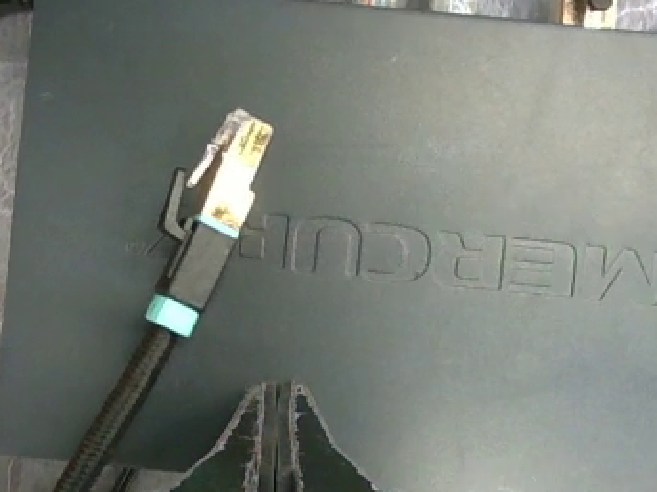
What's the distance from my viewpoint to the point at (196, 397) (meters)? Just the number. 0.151
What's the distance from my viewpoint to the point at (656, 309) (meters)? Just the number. 0.155
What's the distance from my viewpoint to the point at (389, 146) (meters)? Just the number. 0.156
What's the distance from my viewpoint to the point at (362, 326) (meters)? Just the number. 0.153
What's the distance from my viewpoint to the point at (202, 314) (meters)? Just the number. 0.151
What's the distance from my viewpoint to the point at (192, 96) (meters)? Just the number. 0.155
